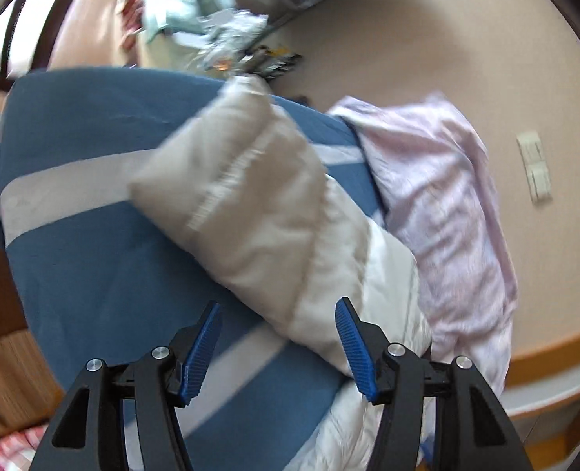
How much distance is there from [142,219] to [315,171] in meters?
0.13

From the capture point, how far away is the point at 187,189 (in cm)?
9.9

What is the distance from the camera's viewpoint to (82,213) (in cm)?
8.0

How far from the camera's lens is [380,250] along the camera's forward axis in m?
0.27

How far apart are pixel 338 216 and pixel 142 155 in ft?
0.57

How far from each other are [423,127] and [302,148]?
41.0 cm

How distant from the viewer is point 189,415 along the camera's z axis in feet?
0.31

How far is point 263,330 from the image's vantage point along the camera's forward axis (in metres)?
0.15

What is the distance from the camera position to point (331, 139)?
33.7 centimetres

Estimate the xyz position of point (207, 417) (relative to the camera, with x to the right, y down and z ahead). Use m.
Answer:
(-0.047, 0.105, 0.104)

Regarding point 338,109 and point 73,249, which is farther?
point 338,109

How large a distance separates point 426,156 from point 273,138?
41.3cm

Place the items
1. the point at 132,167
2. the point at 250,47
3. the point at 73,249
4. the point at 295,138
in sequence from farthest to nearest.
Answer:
the point at 250,47 → the point at 295,138 → the point at 132,167 → the point at 73,249

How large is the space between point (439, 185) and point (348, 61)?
49.3 cm

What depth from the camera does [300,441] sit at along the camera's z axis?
0.15m

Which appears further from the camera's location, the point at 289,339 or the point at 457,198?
the point at 457,198

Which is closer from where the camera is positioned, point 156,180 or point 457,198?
point 156,180

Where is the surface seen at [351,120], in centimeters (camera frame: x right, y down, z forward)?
(11.9, -22.2, 42.0)

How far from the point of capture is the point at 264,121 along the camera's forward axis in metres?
0.13

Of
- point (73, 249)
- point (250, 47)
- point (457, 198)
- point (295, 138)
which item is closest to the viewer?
point (73, 249)

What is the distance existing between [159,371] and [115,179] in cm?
9.2

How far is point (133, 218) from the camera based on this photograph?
0.10 m

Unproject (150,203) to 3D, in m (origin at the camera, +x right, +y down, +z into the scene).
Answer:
(-0.060, -0.014, 0.091)
